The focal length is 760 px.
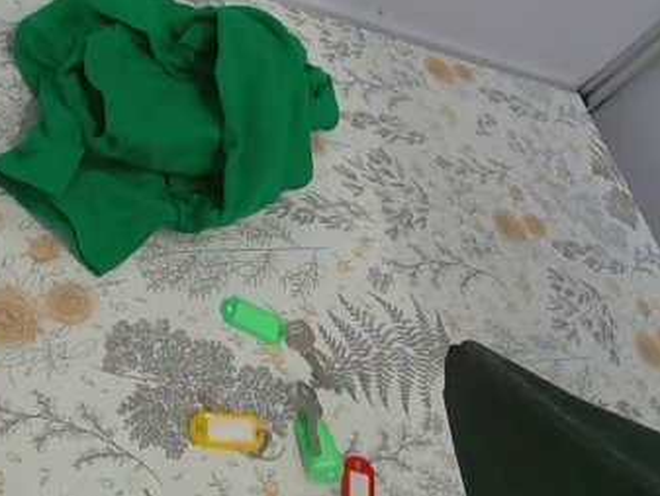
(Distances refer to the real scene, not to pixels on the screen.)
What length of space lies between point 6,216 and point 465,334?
366 mm

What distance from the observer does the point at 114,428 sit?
41.5 centimetres

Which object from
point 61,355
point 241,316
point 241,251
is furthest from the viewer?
point 241,251

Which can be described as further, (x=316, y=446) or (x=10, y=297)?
(x=316, y=446)

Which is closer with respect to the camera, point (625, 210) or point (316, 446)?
point (316, 446)

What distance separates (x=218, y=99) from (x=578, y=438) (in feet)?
1.556

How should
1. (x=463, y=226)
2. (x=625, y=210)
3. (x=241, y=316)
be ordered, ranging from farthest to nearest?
(x=625, y=210)
(x=463, y=226)
(x=241, y=316)

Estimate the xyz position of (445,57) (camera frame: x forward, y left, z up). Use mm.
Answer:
(868, -125, 210)

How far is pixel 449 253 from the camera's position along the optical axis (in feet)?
2.215

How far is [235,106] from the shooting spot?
0.521 metres

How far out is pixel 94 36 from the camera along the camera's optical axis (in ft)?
1.660

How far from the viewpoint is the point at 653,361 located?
0.763 metres

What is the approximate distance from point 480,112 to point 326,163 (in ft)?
0.868

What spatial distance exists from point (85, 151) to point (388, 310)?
258mm

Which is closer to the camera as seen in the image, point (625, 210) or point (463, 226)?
point (463, 226)

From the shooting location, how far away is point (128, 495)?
0.399m

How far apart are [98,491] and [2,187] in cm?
19.7

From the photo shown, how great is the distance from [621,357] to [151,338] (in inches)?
18.41

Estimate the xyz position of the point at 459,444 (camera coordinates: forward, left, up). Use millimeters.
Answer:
(145, -24, -36)

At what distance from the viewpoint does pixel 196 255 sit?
515mm

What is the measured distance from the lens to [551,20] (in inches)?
36.37

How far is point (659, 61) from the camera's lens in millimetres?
990

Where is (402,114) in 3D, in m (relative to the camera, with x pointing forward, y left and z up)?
(0.756, -0.068, 0.129)
